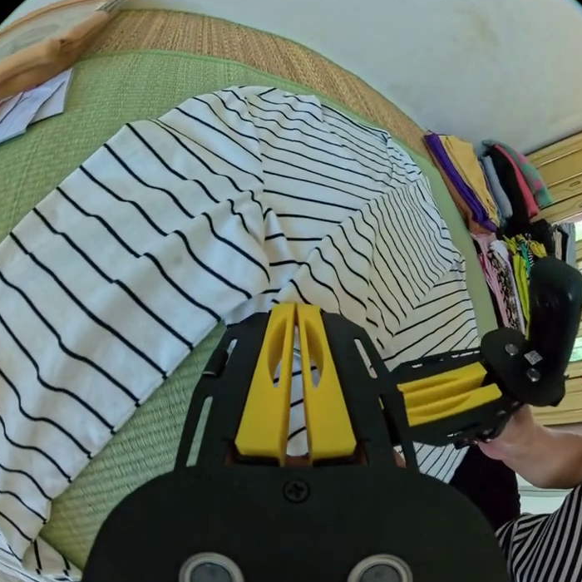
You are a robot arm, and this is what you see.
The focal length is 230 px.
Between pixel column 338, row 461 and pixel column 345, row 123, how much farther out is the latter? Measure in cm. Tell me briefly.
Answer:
By about 47 cm.
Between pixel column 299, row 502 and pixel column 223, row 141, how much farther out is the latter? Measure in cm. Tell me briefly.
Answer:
By about 25 cm.
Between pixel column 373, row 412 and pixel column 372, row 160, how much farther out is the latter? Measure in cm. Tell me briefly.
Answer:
By about 48 cm.
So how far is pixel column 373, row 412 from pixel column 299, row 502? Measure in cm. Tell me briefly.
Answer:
~4 cm
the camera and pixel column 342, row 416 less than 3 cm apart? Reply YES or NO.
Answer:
NO
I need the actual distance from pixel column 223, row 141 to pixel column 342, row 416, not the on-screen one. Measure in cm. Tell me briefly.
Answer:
Roughly 36 cm.
